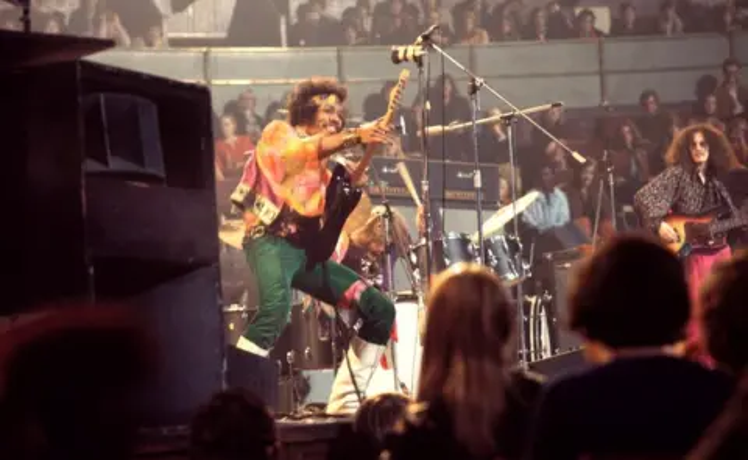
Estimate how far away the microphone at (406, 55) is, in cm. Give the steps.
Edge pixels: (390, 54), (425, 54)
Real size across the view ≈ 25.8 cm
Size in pixels = 425 - 390 = 35 px
Focal length ≈ 1280 px
Distance from the camera = focal length * real size / size in pixels = 1280 * 25.8 / 35 = 943.5 cm
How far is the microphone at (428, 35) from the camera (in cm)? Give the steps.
Edge pixels: (415, 44), (439, 24)
Real size across the view ≈ 22.7 cm
Size in pixels = sqrt((439 - 415)^2 + (44 - 24)^2) = 31 px
Distance from the camera = focal length * real size / size in pixels = 1280 * 22.7 / 31 = 937.3 cm
